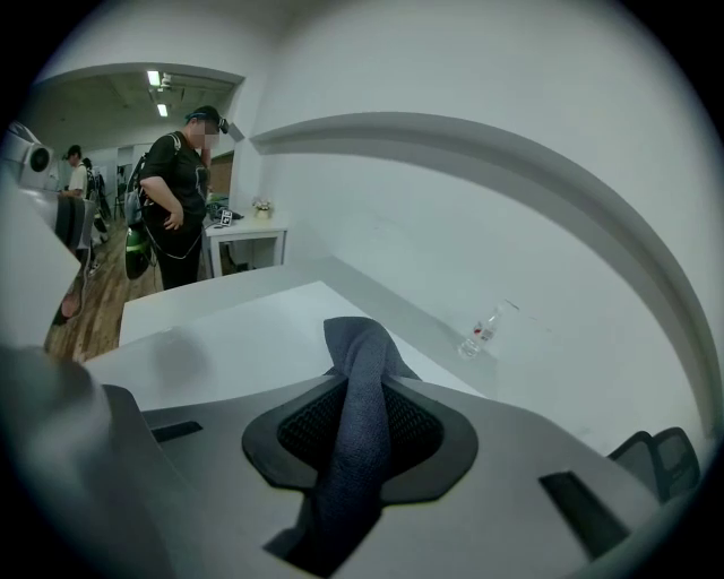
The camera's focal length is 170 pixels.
[INFO] lens-to-cloth at (361, 374) distance: 100 mm
[INFO] the spot at (393, 299) z distance from camera: 798 mm
[INFO] lens-to-spot at (335, 173) distance: 854 mm
[INFO] less depth (the spot at (303, 241) vs the spot at (379, 147)): the spot at (379, 147)
[INFO] distance from the cloth at (361, 374) to the spot at (315, 299): 133 mm
